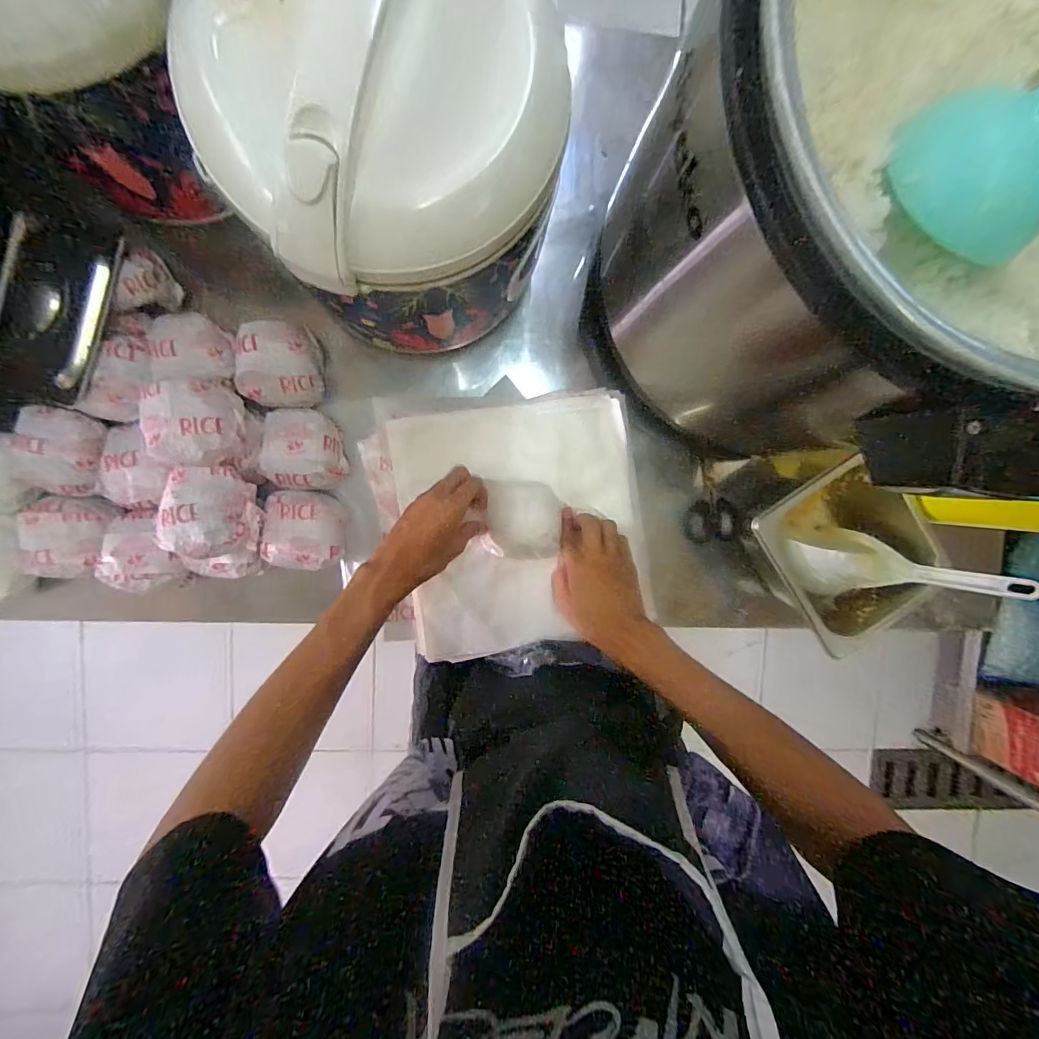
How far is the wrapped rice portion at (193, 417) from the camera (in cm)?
44.7
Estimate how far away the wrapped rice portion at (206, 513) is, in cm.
45.6
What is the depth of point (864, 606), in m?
0.478
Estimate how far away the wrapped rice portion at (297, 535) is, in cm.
50.0
